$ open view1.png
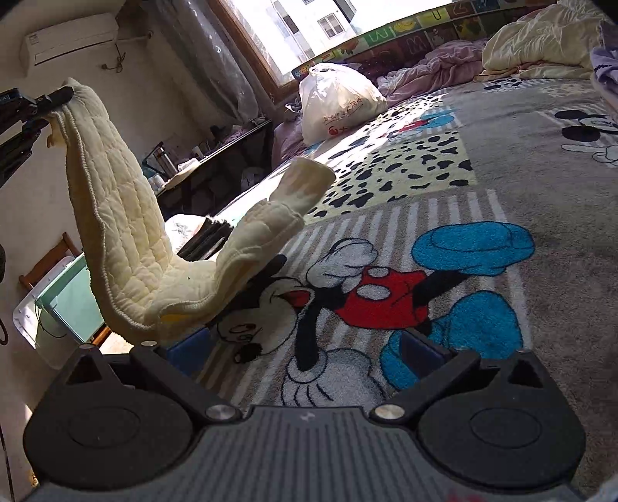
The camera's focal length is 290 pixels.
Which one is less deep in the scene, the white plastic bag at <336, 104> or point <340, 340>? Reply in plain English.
The nearer one is point <340, 340>.

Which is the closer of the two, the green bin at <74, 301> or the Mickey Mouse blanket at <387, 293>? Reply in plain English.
Looks like the Mickey Mouse blanket.

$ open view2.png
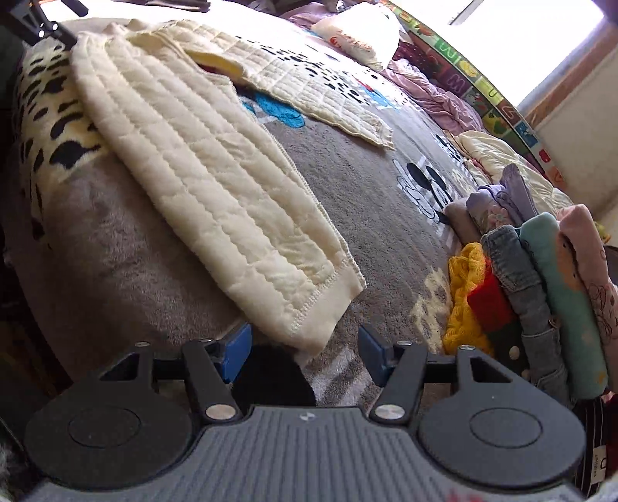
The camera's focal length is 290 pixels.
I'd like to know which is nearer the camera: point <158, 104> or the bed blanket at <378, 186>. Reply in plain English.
Looks like point <158, 104>.

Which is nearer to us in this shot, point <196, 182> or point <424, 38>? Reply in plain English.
It looks like point <196, 182> is nearer.

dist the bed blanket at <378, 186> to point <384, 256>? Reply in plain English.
About 13.5 cm apart.

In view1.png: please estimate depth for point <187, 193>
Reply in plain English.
It's roughly 133.0 cm from the lens.

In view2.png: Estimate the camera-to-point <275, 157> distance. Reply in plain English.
About 25.2 cm from the camera.

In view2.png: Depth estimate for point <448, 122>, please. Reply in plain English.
113.5 cm from the camera.

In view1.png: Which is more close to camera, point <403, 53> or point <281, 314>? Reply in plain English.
Point <281, 314> is the nearer one.

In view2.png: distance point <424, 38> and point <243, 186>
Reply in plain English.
Straight line: 181.0 cm.

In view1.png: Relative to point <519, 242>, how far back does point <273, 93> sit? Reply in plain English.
by 153.2 cm

